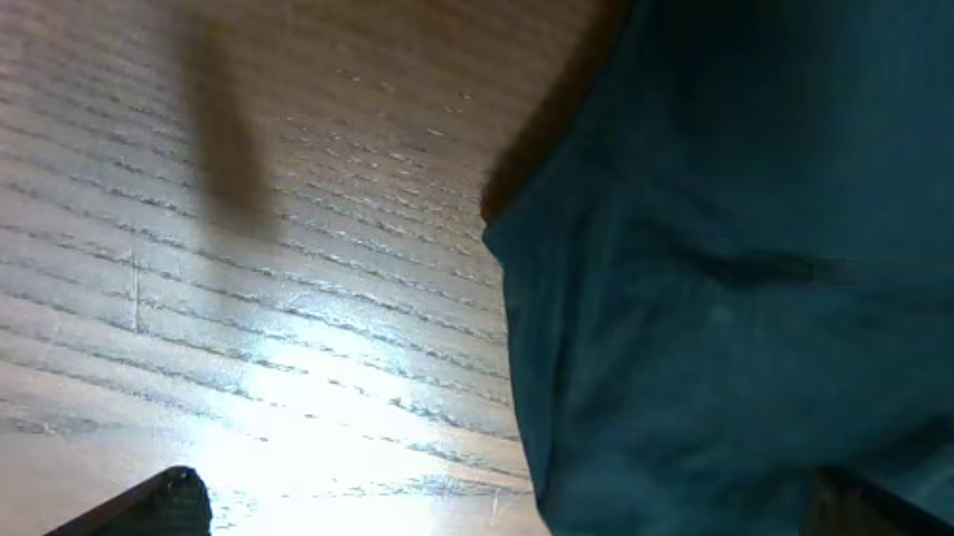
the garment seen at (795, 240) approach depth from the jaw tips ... 3.2in.
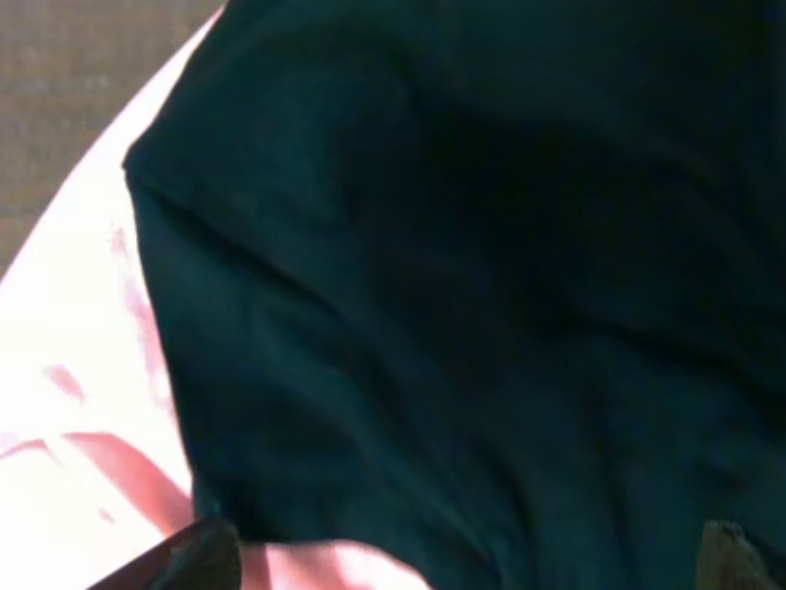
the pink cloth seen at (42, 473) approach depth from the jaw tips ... 2.3in.
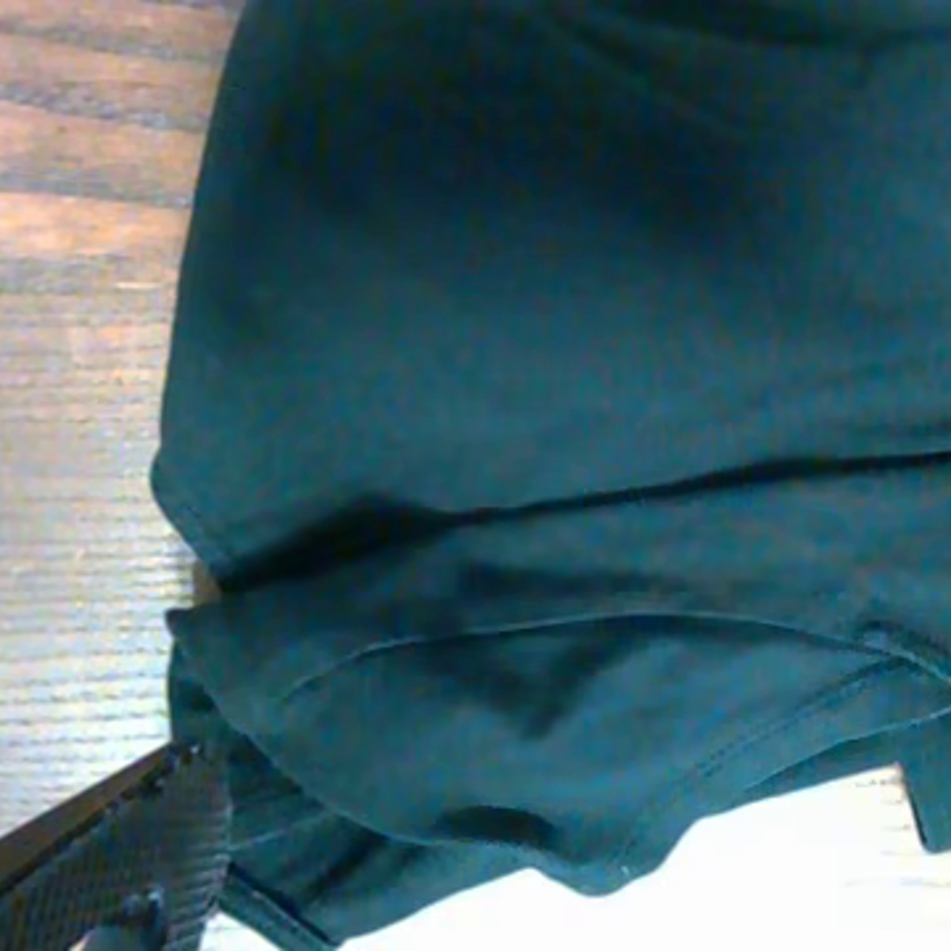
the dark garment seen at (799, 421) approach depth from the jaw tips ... 4.3in.
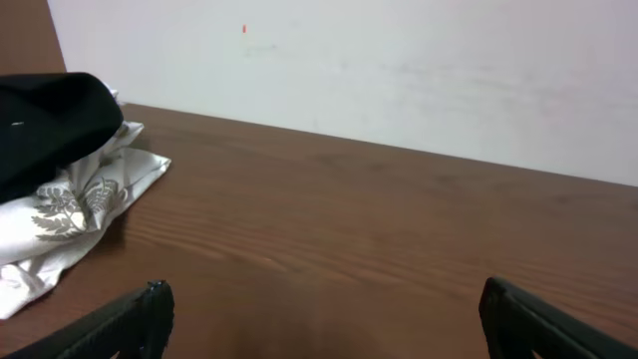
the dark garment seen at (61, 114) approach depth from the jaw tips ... 8.2in.
